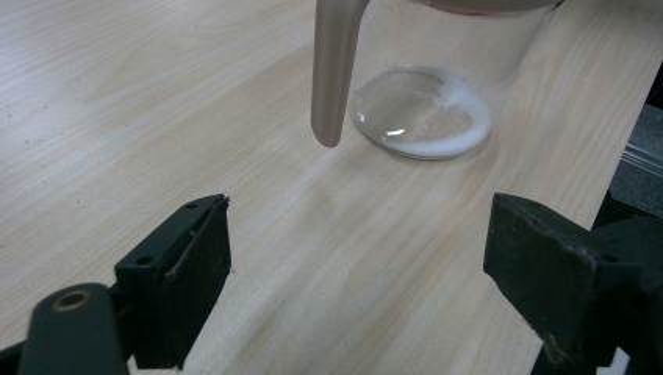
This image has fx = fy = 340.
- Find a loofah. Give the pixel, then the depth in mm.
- I can't answer that: there isn't a loofah in the photo.
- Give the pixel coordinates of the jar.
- (422, 117)
